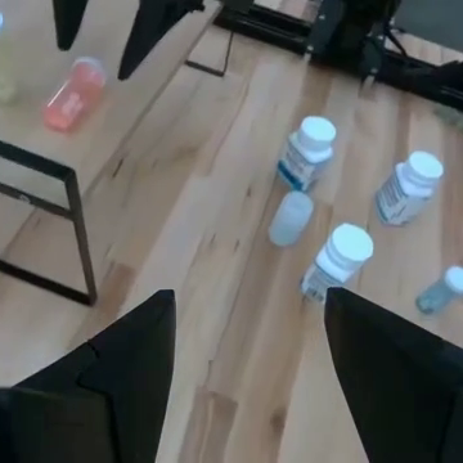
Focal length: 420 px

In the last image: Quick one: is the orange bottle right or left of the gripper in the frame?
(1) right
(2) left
2
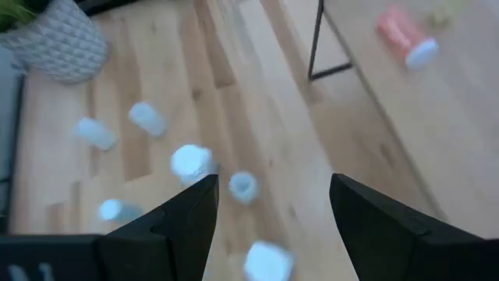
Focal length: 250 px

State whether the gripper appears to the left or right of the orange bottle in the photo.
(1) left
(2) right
1
